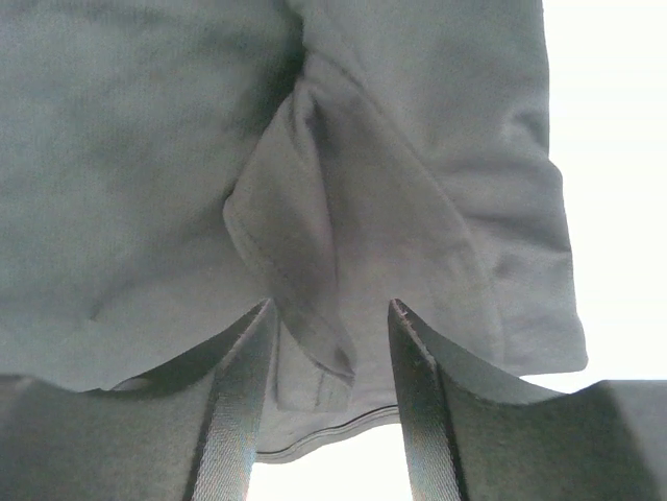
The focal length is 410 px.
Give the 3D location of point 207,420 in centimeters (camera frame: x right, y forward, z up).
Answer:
(-2.2, 7.2, -2.9)

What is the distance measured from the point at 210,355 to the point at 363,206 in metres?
0.095

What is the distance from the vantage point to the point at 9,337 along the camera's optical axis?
17.7cm

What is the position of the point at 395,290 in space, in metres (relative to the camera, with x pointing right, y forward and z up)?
(0.029, 0.192, -0.017)

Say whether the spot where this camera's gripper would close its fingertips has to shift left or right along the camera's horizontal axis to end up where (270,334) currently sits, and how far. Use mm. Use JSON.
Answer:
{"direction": "left", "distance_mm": 20}

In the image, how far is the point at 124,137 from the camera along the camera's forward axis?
141 mm

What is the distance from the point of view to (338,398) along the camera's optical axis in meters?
0.226

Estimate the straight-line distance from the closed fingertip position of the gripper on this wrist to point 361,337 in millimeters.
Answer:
62

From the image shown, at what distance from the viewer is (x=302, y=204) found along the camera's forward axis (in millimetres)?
157

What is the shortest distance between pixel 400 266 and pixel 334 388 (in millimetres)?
82

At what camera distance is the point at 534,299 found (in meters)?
0.207

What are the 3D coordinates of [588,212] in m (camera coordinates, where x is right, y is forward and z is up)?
(0.116, 0.184, 0.019)

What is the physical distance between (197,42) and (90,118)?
4.5cm

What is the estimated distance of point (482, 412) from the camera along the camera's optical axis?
2.12 inches

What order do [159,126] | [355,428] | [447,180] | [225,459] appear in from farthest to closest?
1. [355,428]
2. [447,180]
3. [159,126]
4. [225,459]

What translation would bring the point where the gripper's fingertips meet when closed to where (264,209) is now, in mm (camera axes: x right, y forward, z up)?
(-25, 8, 37)

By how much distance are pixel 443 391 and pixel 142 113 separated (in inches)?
5.06

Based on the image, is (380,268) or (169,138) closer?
(169,138)

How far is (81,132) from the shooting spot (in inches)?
5.43

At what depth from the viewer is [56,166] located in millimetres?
142

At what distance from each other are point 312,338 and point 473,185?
0.102m

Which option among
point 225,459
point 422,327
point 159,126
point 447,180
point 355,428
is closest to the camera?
point 225,459

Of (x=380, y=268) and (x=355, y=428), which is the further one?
(x=355, y=428)

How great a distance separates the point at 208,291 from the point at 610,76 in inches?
7.14

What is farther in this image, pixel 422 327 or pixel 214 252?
pixel 214 252

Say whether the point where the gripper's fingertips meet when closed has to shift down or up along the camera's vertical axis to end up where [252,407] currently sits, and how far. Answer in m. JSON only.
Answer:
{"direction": "down", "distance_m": 0.022}

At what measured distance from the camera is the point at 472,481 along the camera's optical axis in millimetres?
64
